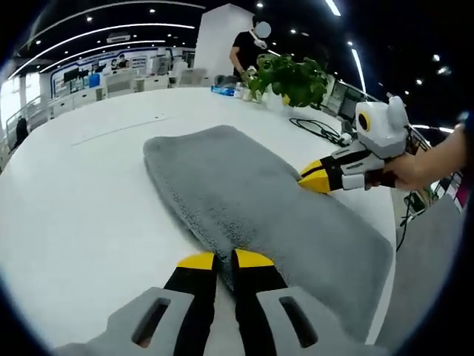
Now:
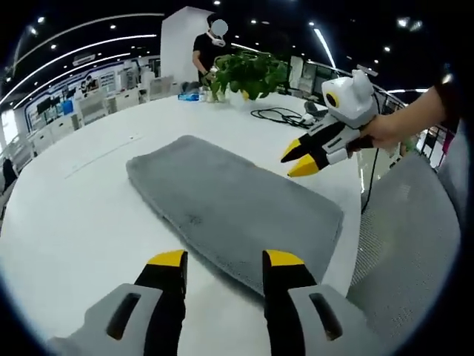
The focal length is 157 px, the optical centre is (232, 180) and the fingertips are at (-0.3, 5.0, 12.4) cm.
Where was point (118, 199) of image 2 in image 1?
[128, 178]
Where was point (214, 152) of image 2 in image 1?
[254, 148]
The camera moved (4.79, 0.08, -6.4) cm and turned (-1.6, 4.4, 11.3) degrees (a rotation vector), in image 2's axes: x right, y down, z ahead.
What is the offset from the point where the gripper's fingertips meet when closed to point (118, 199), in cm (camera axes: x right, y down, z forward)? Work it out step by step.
Match in image 1: (128, 178)
Lens distortion: too large to triangulate
Depth ≈ 21.3 cm
Right of the camera ≈ -19.2 cm
Down from the camera ≈ 3.2 cm
From the fingertips = (right, down, depth) - fingertips = (-19.2, 3.2, 21.3) - (-0.3, 5.0, 12.4) = (-18.9, -1.8, 8.9) cm
Between the fingers? no
